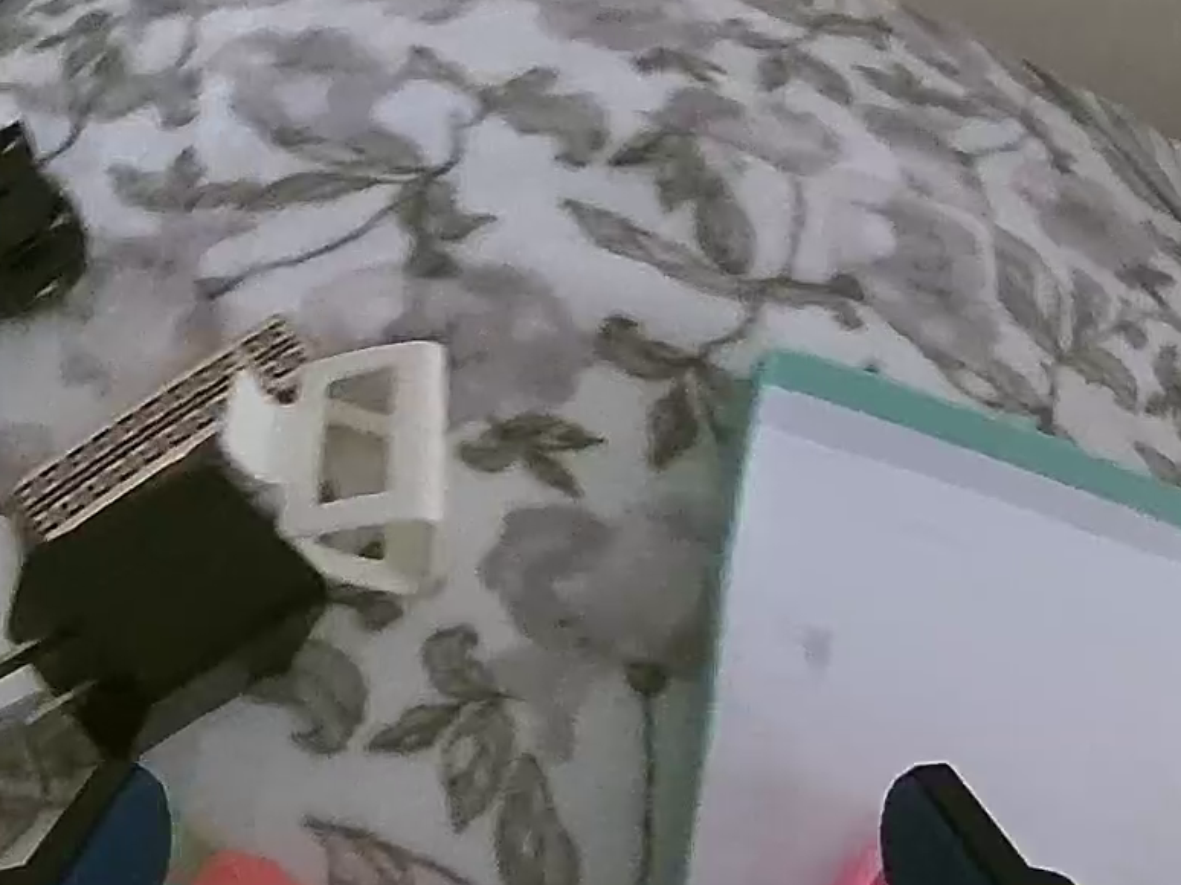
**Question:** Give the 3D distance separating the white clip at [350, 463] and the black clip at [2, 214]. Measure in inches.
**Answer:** ~4.9 inches

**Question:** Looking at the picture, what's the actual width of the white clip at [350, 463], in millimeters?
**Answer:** About 44 millimeters across.

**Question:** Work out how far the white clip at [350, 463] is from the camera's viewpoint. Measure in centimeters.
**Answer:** It's 19.5 centimeters away.

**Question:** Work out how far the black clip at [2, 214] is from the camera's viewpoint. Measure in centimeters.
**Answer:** 21.2 centimeters, roughly.

